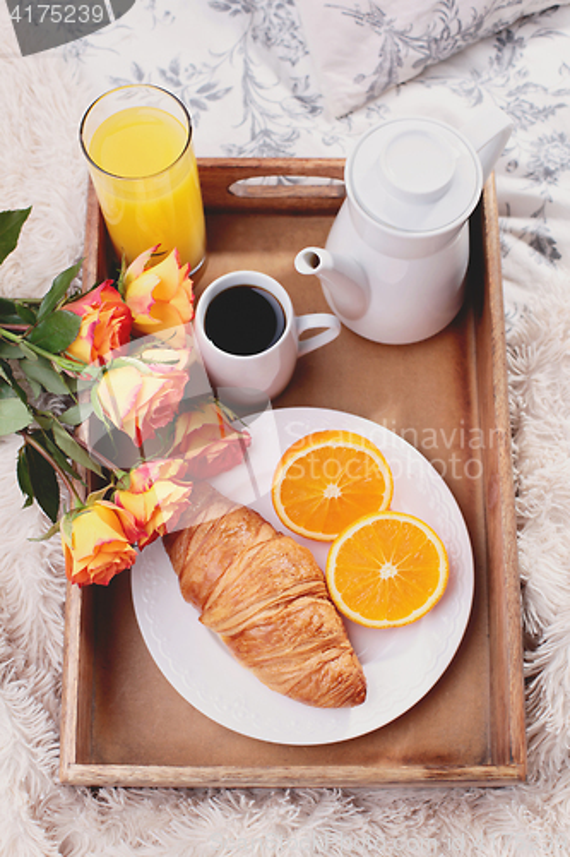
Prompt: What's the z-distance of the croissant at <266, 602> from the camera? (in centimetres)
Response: 60 cm

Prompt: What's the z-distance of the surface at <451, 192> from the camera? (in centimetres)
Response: 58 cm

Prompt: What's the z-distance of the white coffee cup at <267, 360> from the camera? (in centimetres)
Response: 60 cm

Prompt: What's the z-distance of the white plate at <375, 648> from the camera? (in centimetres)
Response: 61 cm

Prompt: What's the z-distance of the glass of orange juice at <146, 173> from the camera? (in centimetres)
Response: 63 cm

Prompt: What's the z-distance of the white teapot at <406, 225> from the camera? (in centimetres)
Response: 58 cm

